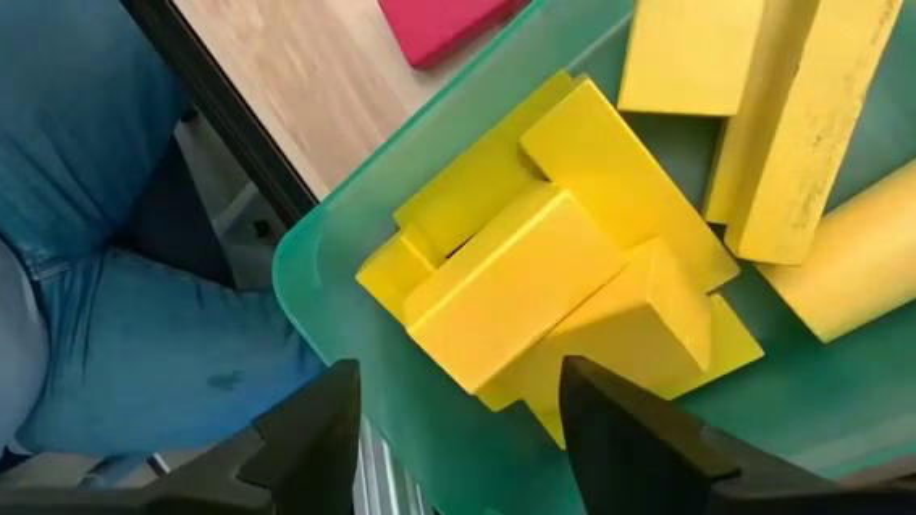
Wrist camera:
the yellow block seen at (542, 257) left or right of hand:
Right
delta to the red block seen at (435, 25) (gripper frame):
0.1 inches to the left; 3.1 inches up; 4.0 inches forward
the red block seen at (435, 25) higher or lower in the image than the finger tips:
Higher
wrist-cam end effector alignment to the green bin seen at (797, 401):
4.3 inches to the right; 1.2 inches down
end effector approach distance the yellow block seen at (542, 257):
2.0 inches
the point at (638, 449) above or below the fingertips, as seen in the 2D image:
Below
